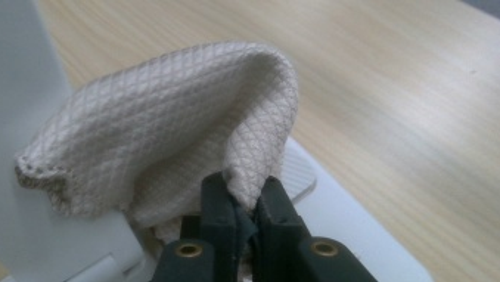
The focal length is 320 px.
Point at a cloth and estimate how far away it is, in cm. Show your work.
Location: (186, 117)
Endpoints: (46, 191), (297, 100)
Size in the image = sqrt((297 - 46)**2 + (191 - 100)**2) = 267 px
Real size ~ 7.0 cm
Distance from the camera = focal length * real size / size in the image = 320 * 7.0 / 267 = 8.4 cm
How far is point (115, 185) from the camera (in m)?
0.084
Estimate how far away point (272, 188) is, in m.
0.088
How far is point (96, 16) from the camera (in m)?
0.268
